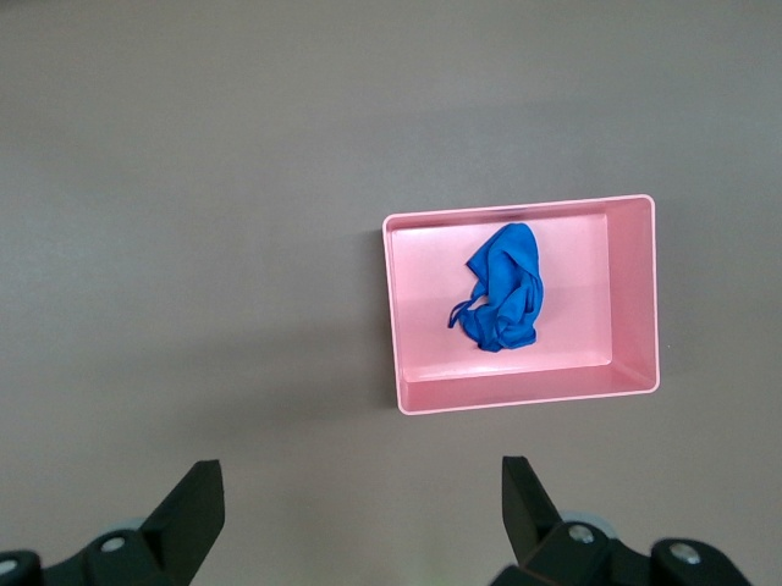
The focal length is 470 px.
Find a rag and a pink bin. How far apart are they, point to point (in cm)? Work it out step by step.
Rag: at (504, 287), depth: about 61.8 cm
Pink bin: at (526, 393), depth: about 60.4 cm
Difference across the image: about 13.8 cm
Depth difference = 61.8 - 60.4 = 1.4 cm
Total distance = sqrt(difference across the image^2 + depth difference^2) = sqrt(13.8^2 + 1.4^2) = 13.9 cm
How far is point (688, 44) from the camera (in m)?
0.620
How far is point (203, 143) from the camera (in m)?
0.625
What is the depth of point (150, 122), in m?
0.621
